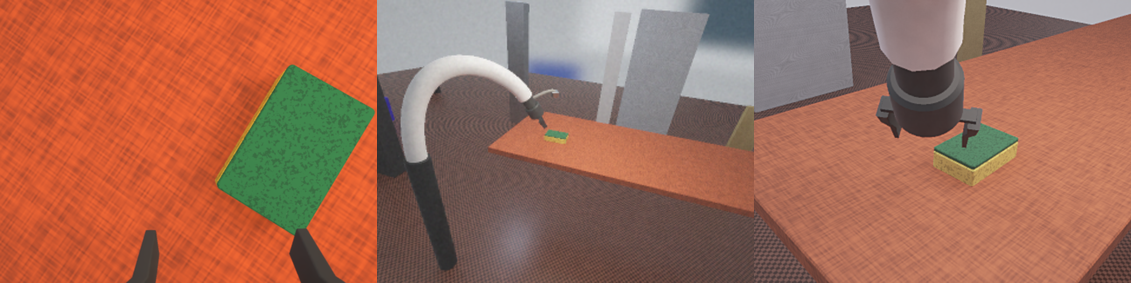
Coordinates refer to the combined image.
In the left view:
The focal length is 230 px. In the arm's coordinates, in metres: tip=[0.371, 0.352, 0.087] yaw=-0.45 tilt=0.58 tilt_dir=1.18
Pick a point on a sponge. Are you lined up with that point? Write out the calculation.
Sponge: pixel (294, 148)
Going straight down, the gripper lands at: (217, 213)
Gap right in the picture ≈ 0.055 m
Gap up in the picture ≈ 0.056 m
Picture right, in the arm's axes = (cos(yaw), sin(yaw)) = (cos(-0.45), sin(-0.45)) = (0.900, -0.435)
Picture up, in the arm's axes = (-sin(yaw), cos(yaw)) = (0.435, 0.900)
Move = gap right × picture right + gap up × picture up = 0.055 × (0.900, -0.435) + 0.056 × (0.435, 0.900) = (0.074, 0.026) m
Target = tip + move = (0.371, 0.352) + (0.074, 0.026) = (0.445, 0.378) m
Distance to move = √(0.074² + 0.026²) = 0.078 m
Lined up (within 0.02 m)? 0.078 ≥ 0.02, so no
